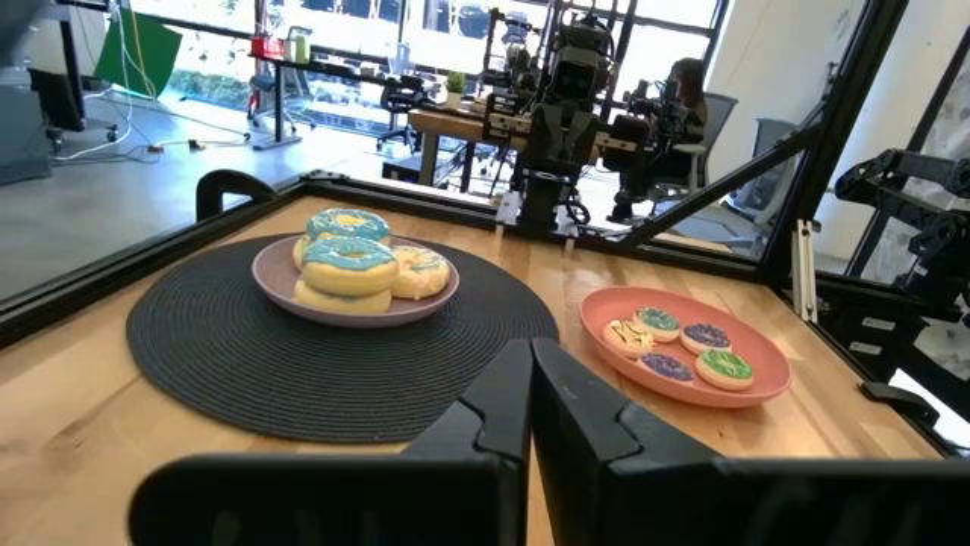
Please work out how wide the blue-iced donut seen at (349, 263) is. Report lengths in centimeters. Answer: 8 cm.
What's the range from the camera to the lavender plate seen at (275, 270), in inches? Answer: 18 in.
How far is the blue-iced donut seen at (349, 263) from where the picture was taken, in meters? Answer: 0.42 m.
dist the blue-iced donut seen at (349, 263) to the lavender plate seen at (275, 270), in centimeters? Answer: 10 cm.
